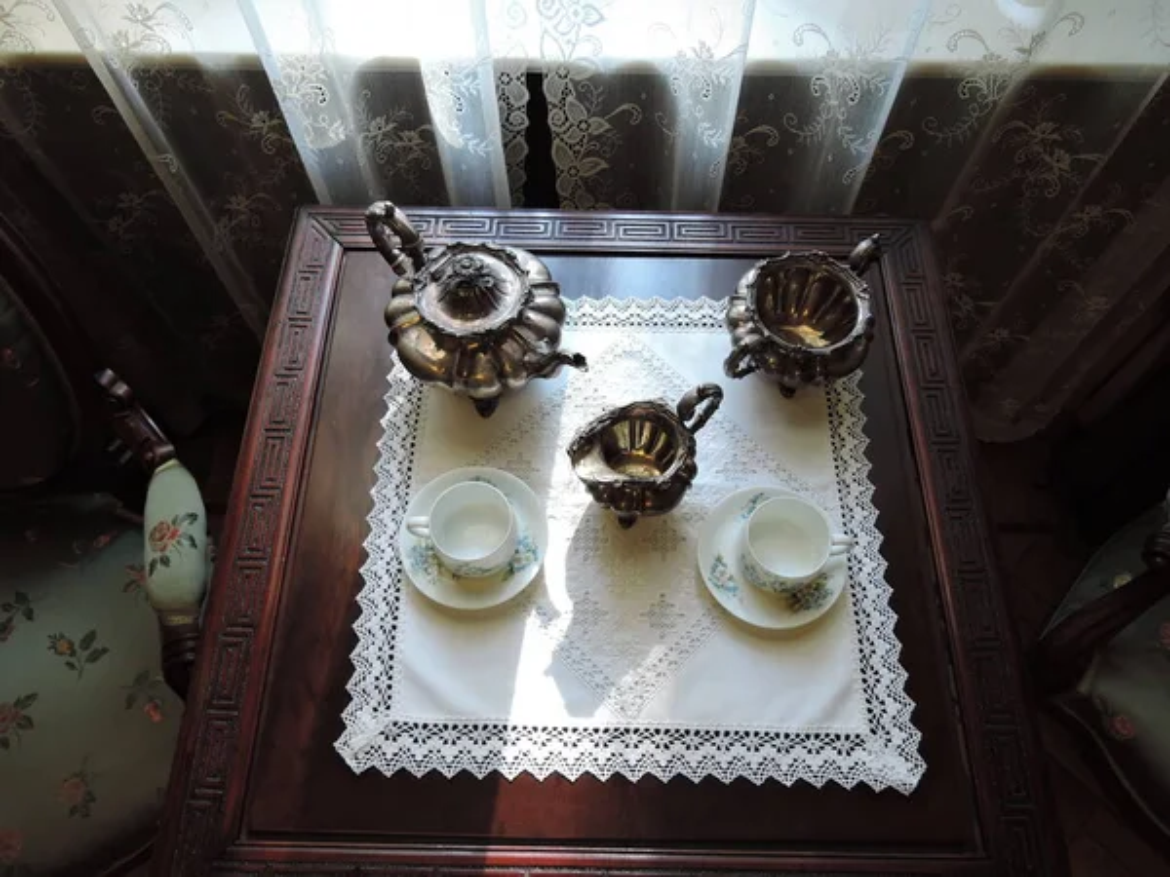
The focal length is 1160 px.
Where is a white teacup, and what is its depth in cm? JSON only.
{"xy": [788, 544], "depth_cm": 106.0}
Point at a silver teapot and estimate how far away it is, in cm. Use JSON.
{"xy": [470, 312], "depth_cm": 106.7}
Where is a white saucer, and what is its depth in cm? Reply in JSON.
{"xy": [745, 593], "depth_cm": 104.0}
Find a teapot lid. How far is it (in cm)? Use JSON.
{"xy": [470, 289], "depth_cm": 105.8}
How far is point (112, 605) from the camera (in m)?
1.214
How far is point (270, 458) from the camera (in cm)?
109.8
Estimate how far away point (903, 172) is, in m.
1.420
